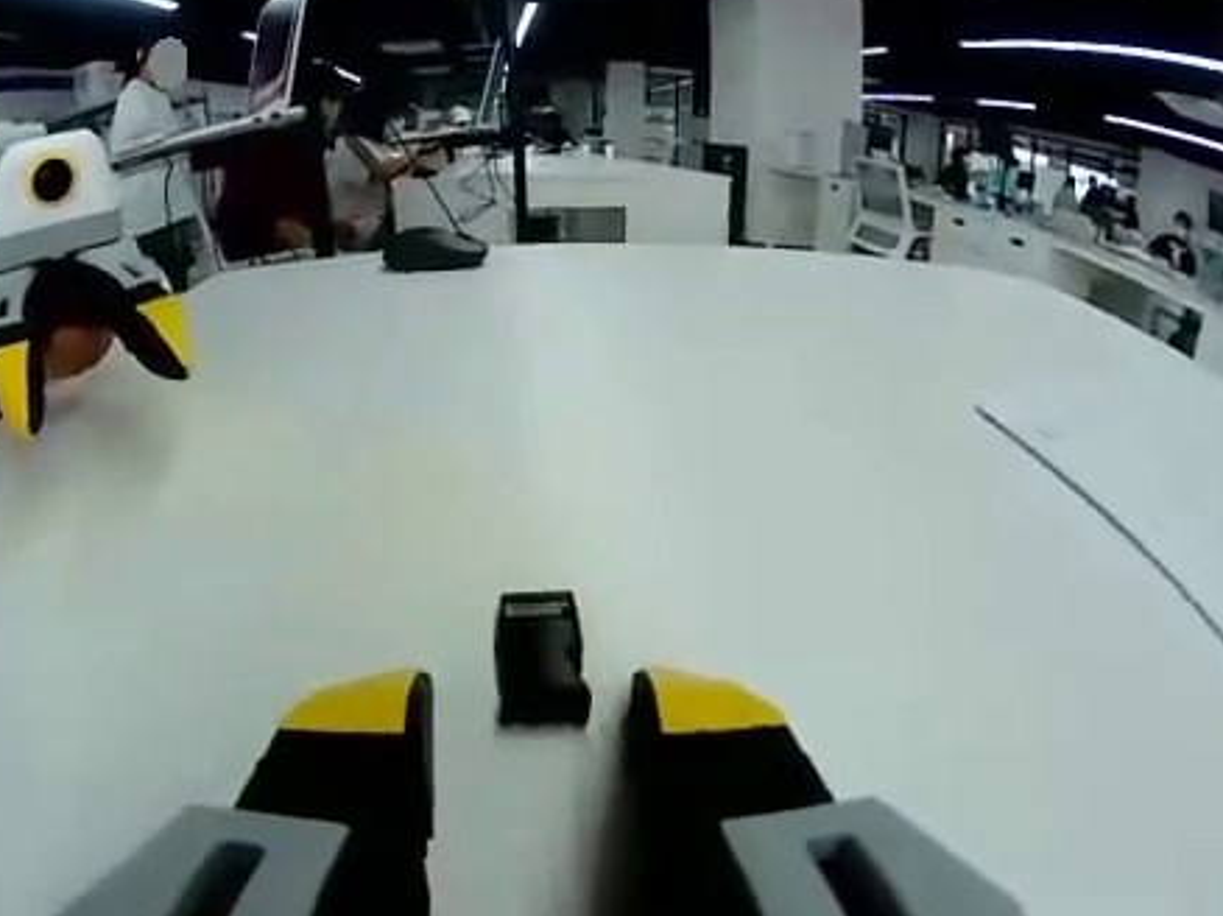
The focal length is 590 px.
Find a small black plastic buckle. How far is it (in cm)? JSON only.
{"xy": [543, 657], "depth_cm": 12.3}
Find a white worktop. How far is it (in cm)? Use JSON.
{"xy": [819, 484], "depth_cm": 20.1}
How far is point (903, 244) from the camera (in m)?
2.526
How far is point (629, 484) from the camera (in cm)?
20.6
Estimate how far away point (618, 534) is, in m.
0.181
